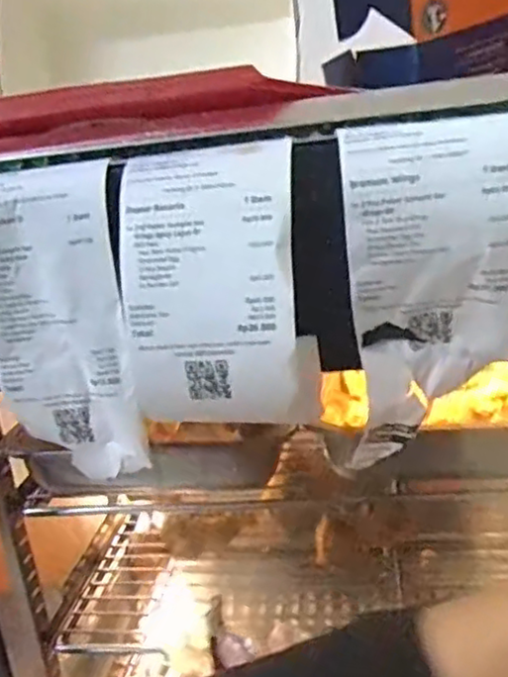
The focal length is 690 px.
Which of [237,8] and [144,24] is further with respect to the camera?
[237,8]

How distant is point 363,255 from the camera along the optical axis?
316 millimetres

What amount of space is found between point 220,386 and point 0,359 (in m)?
0.13

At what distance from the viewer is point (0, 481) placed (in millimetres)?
485

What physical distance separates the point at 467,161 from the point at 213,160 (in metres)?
0.11

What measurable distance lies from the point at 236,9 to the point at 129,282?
480 millimetres

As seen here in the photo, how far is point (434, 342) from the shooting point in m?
0.34

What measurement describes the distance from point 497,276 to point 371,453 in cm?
11.0

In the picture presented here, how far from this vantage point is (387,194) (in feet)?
1.00

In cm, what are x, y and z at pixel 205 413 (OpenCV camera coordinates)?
(-2.4, 3.6, 33.2)

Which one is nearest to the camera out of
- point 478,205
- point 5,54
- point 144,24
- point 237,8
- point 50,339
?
point 478,205

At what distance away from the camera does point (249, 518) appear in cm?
64.2

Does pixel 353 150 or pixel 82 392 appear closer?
pixel 353 150

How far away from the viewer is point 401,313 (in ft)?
1.10

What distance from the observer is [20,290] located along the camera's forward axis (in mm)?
355

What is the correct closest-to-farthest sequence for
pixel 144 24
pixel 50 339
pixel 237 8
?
pixel 50 339 → pixel 144 24 → pixel 237 8

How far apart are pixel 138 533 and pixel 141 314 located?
43.8cm

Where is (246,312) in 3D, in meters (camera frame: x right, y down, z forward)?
(-0.004, -0.012, 0.311)

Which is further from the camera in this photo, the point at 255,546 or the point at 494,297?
the point at 255,546

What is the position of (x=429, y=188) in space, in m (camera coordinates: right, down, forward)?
(0.075, -0.064, 0.304)

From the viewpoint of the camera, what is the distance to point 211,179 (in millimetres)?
322

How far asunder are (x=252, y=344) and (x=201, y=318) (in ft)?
0.09

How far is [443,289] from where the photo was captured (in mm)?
323
